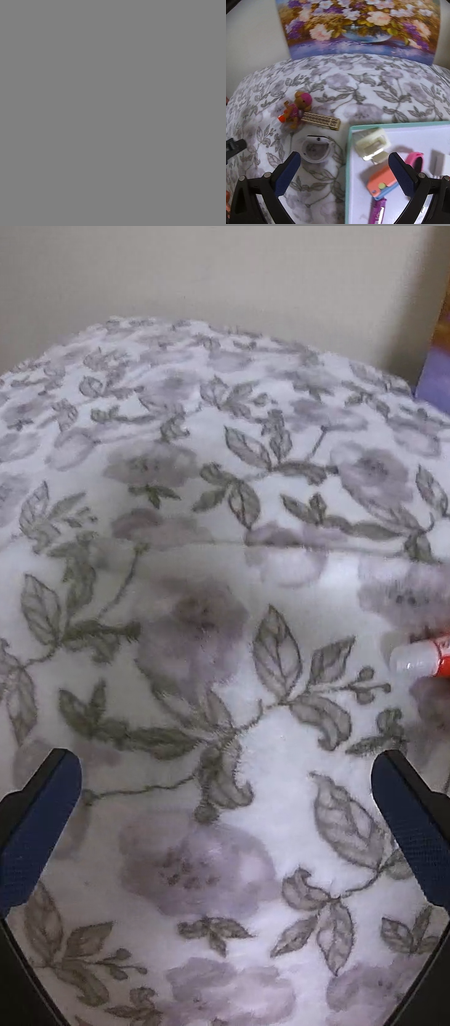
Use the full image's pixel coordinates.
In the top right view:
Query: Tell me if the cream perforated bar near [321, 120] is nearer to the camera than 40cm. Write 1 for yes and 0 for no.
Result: 1
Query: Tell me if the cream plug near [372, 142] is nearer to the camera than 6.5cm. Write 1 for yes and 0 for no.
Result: 0
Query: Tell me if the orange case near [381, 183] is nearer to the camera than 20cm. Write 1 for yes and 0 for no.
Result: 1
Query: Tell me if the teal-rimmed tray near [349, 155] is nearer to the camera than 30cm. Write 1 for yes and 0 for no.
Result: 1
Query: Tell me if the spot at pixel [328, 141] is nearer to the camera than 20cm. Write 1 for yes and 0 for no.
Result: 1
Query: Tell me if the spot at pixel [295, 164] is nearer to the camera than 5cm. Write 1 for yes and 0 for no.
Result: 0
